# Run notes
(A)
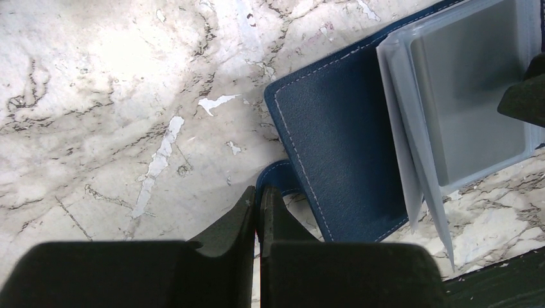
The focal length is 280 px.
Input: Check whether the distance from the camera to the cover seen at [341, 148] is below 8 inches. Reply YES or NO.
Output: YES
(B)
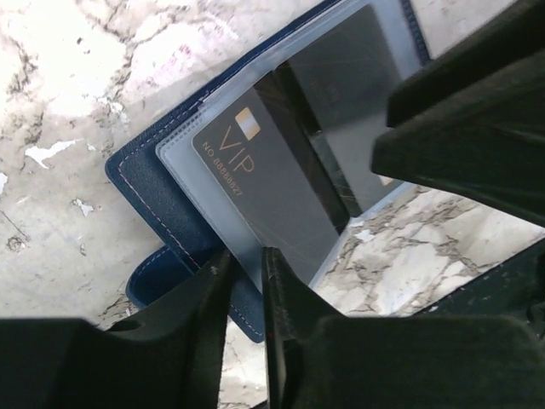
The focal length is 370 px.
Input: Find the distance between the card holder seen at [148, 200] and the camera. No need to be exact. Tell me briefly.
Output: 5 inches, roughly.
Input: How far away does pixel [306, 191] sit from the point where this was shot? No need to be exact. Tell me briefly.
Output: Looks like 7 inches.
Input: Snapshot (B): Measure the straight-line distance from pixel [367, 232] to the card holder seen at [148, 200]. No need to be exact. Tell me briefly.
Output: About 5 inches apart.
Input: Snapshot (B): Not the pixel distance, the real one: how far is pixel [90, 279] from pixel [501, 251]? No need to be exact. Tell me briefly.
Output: Somewhere around 10 inches.
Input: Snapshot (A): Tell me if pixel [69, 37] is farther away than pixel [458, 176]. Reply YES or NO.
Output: NO
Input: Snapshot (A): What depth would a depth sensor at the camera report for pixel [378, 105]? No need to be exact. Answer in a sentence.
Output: It's 6 inches away.
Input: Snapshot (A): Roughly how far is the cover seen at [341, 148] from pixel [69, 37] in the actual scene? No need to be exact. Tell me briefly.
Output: Looks like 5 inches.
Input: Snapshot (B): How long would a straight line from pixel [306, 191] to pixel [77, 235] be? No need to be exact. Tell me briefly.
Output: 4 inches or so.
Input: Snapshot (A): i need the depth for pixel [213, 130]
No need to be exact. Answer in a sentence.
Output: That's 6 inches.
